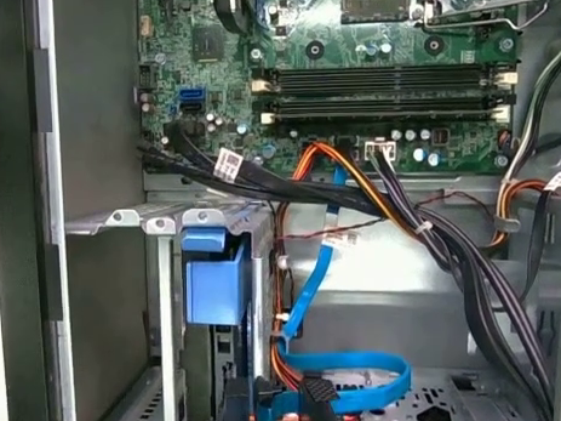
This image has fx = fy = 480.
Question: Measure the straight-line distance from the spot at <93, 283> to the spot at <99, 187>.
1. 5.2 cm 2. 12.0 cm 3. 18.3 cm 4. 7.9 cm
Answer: 1

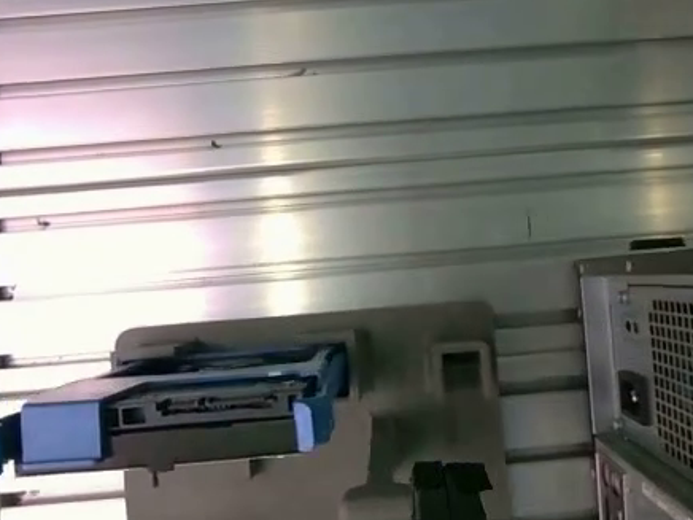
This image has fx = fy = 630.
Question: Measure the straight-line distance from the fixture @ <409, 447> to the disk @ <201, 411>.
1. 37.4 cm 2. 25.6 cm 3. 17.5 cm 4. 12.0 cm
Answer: 3

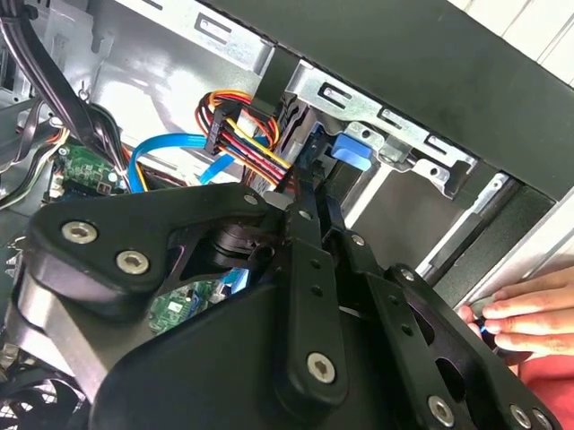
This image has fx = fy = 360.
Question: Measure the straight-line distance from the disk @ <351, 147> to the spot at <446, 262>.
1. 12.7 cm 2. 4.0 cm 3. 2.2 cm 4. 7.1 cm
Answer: 4

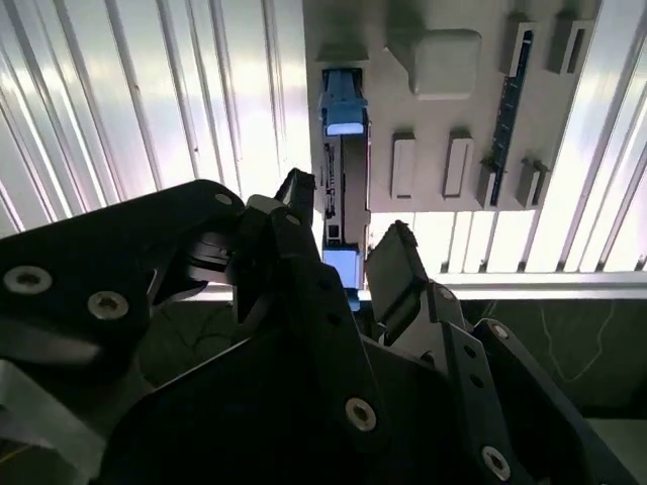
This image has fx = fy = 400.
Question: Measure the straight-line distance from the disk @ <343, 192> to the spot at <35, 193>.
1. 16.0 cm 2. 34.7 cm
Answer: 2

